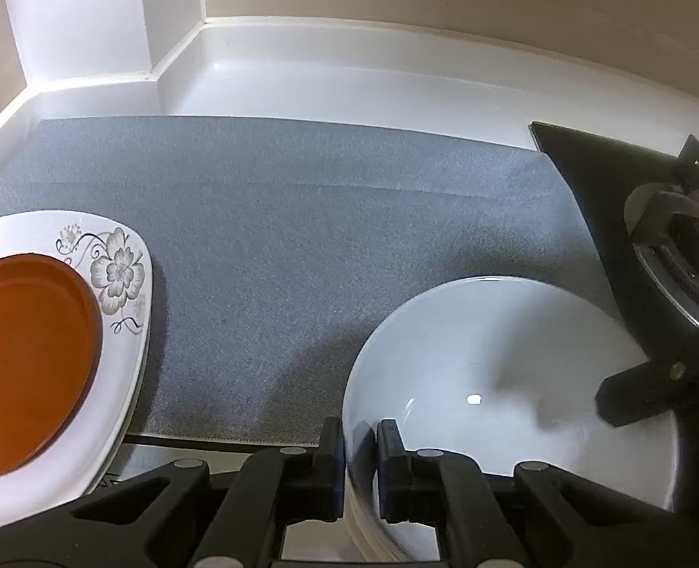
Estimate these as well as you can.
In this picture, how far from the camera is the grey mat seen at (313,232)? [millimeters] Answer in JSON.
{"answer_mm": 325}

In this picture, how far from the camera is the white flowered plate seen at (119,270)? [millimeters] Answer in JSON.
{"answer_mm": 248}

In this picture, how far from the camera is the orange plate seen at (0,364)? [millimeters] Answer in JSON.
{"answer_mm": 221}

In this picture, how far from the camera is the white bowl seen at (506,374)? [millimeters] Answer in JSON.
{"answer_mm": 166}

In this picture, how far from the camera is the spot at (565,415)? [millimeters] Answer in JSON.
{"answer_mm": 159}

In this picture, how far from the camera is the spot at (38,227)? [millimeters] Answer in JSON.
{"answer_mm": 267}

